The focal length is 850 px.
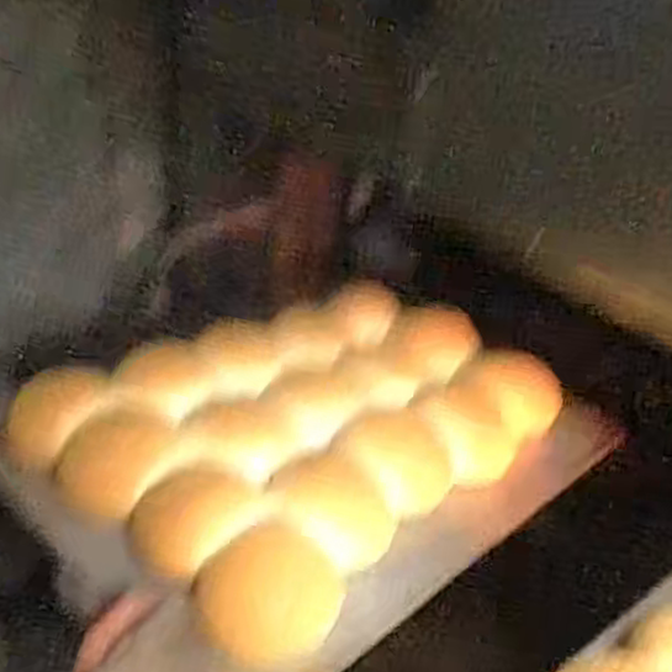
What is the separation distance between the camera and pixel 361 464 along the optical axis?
59.5 centimetres

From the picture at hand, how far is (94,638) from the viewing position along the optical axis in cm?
47.4

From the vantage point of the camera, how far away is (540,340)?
77.9 centimetres

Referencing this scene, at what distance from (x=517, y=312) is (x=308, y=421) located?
238 mm

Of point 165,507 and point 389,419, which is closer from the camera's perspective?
point 165,507

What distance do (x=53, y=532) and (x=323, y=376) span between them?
0.253 meters

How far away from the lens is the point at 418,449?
625mm

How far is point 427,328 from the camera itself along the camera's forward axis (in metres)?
0.785

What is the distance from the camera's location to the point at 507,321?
2.596 ft

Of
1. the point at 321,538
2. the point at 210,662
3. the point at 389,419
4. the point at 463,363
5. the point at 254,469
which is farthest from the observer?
the point at 463,363

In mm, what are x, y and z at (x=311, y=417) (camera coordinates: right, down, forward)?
(-19, 65, 677)

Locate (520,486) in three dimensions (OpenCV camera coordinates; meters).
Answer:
(0.146, 0.119, 0.667)

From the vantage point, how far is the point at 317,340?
29.88 inches

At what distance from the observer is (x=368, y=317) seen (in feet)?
2.614

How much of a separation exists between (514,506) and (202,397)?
0.255 meters

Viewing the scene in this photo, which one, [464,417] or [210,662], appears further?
[464,417]

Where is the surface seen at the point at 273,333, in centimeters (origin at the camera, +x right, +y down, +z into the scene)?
(-5.5, -0.1, 75.6)

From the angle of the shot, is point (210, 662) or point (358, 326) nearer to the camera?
point (210, 662)

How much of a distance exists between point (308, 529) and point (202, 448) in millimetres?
104

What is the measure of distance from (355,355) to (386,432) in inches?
5.04

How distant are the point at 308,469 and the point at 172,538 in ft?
0.353

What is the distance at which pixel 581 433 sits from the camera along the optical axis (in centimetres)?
72.6

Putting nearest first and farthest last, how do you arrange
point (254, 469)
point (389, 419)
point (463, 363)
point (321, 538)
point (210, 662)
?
point (210, 662)
point (321, 538)
point (254, 469)
point (389, 419)
point (463, 363)
